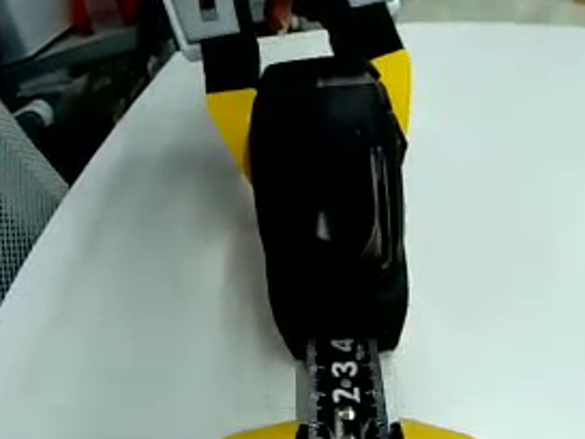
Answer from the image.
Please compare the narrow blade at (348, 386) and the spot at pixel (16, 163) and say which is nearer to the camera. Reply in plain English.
Of the narrow blade at (348, 386) and the spot at pixel (16, 163), the shallower in depth is the narrow blade at (348, 386).

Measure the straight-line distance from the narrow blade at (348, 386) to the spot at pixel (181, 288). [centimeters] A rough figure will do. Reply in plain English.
Between the narrow blade at (348, 386) and the spot at pixel (181, 288), the distance is 10 centimeters.

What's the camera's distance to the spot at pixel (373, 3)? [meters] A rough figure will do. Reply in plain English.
In camera coordinates, the spot at pixel (373, 3) has a depth of 0.17 meters.

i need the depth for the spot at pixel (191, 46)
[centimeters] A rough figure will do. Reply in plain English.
In camera coordinates, the spot at pixel (191, 46) has a depth of 17 centimeters.

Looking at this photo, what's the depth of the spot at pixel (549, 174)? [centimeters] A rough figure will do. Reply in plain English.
The distance between the lens and the spot at pixel (549, 174) is 22 centimeters.

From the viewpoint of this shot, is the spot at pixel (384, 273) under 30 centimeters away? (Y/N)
Y

